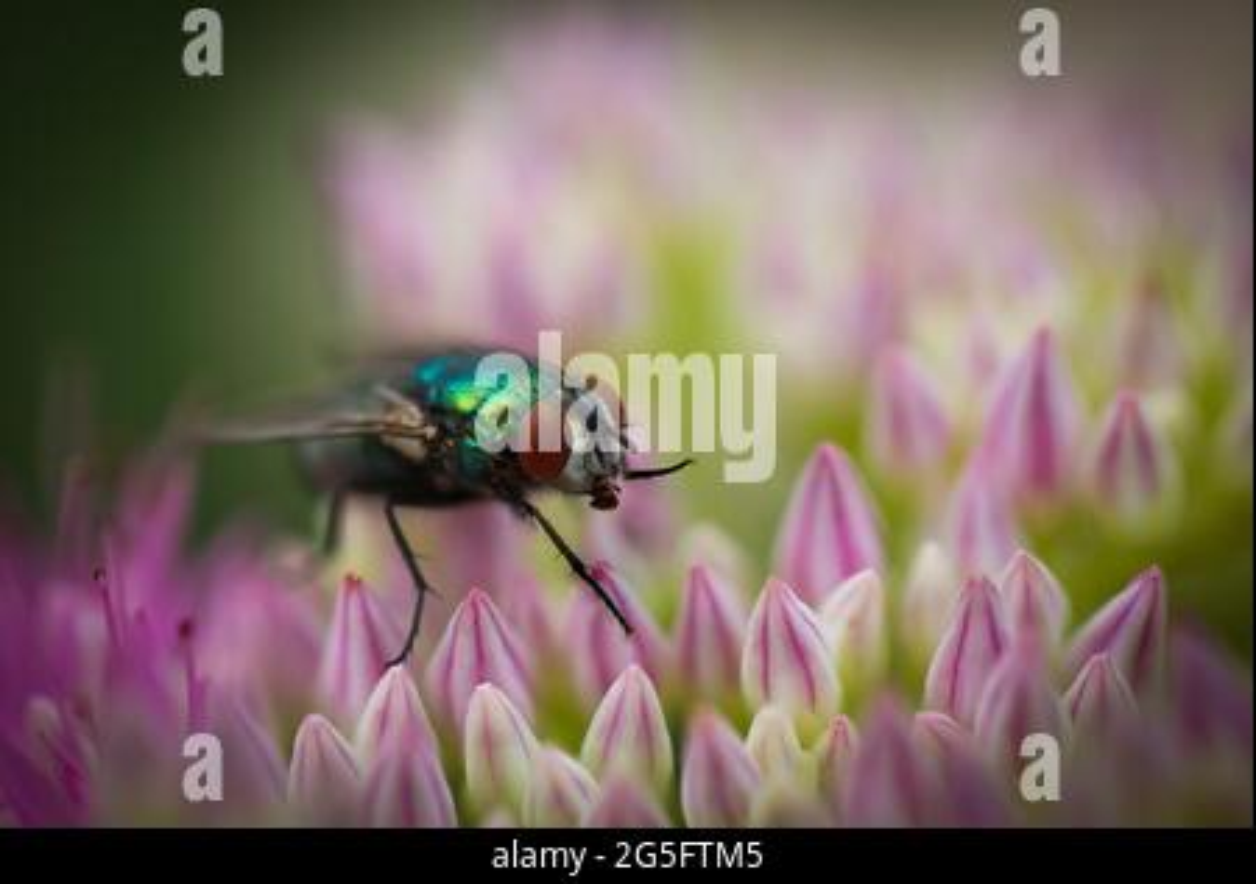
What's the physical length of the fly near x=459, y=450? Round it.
1 centimeter
